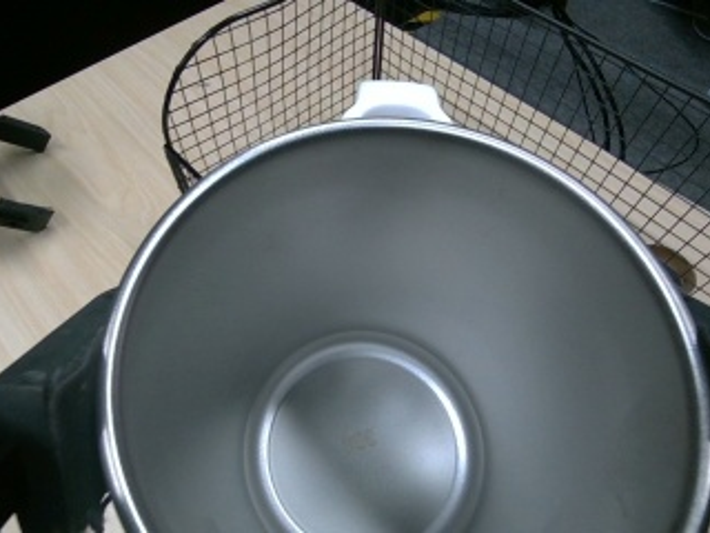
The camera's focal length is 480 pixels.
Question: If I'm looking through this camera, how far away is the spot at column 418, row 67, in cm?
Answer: 50.9 cm.

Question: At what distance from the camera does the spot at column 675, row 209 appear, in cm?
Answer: 42.4 cm.

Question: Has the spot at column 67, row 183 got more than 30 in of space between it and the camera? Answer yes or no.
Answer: No.

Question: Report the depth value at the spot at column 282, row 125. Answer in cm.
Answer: 46.6 cm.

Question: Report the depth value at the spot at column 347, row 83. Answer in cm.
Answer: 50.1 cm.

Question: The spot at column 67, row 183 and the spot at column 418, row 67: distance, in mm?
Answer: 363 mm.

